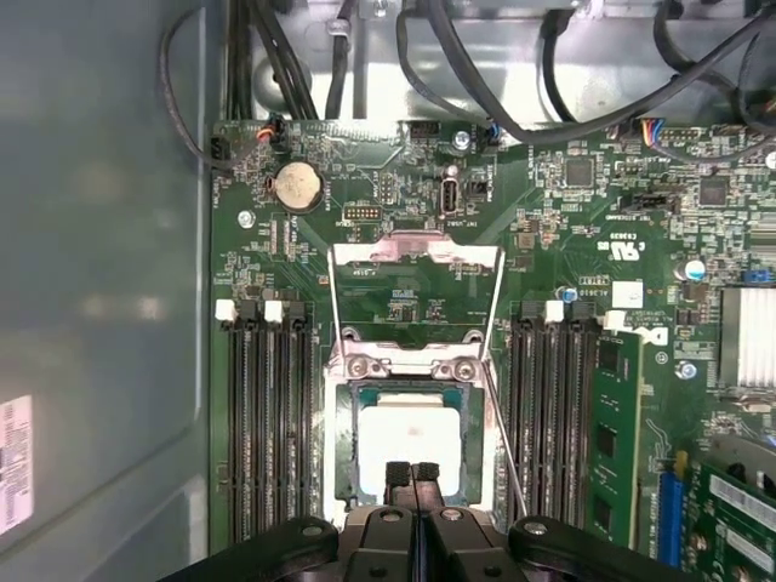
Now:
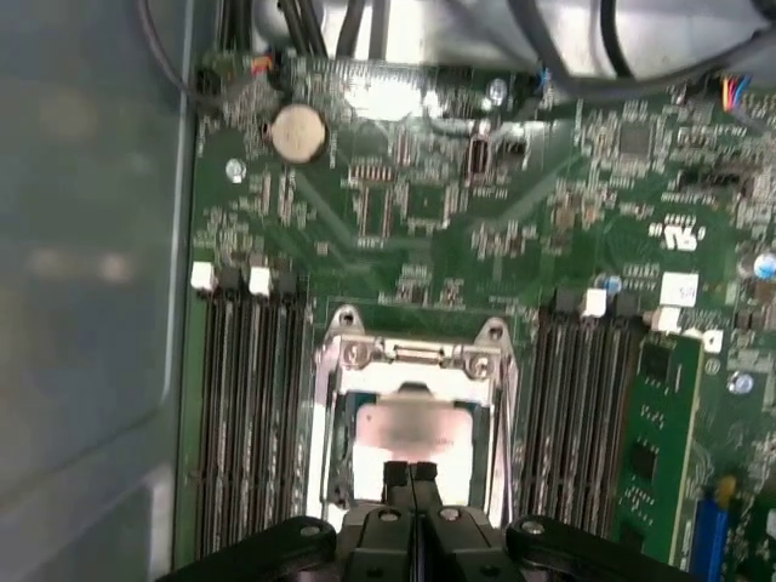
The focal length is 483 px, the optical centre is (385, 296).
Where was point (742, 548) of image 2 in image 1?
[695, 510]
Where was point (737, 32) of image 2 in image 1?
[659, 77]
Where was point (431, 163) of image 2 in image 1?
[410, 202]
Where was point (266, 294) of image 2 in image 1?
[279, 321]
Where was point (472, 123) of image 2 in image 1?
[442, 167]
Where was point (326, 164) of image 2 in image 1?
[323, 208]
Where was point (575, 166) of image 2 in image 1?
[531, 197]
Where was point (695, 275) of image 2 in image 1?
[639, 282]
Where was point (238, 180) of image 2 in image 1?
[248, 226]
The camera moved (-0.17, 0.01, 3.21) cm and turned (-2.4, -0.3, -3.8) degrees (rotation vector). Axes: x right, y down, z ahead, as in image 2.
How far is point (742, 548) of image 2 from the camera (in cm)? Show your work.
Match in image 1: (695, 510)
Lens distortion: small
Without the rotation = (695, 510) rotated by (2.4, 0.3, 3.8) degrees = (679, 507)
Disparity in x = 679 - 742 = -63 px
Pixels from centre = 679 - 385 = 294 px
Depth = (focal length · move right - pixels from centre · move ahead) / disparity = (483 · (-0.17) - 294 · 3.21) / (-63) = (-82.11 - 943.74) / (-63) = -1025.85 / (-63) = 16.3 cm
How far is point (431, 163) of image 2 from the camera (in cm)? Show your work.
Match in image 1: (410, 202)
Lens distortion: small
Without the rotation = (410, 202) rotated by (2.4, 0.3, 3.8) degrees = (420, 183)
Disparity in y = 183 - 163 = 20 px
Pixels from centre = 183 - 296 = -113 px
Depth = (focal length · move down - pixels from centre · move ahead) / disparity = (483 · 0.01 - (-113) · 3.21) / 20 = (4.83 - (-362.73)) / 20 = 367.56 / 20 = 18.4 cm
